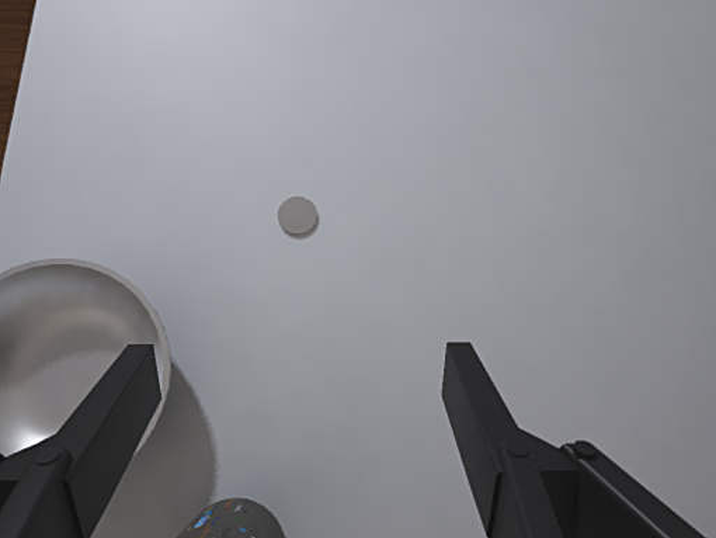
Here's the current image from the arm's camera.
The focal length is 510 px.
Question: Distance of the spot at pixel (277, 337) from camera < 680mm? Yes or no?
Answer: Yes

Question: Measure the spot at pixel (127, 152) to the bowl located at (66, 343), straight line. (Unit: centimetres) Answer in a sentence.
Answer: Taking depth into account, the spot at pixel (127, 152) and the bowl located at (66, 343) are 11.3cm apart.

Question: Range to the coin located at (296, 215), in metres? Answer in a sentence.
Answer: The range from the camera to the coin located at (296, 215) is 0.293m.

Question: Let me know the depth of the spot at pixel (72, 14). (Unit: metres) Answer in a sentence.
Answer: In camera coordinates, the spot at pixel (72, 14) has a depth of 0.315m.

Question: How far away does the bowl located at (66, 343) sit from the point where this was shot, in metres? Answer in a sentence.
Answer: The bowl located at (66, 343) appears at a camera distance of 0.272m.

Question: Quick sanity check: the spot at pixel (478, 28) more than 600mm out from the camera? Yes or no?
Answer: No

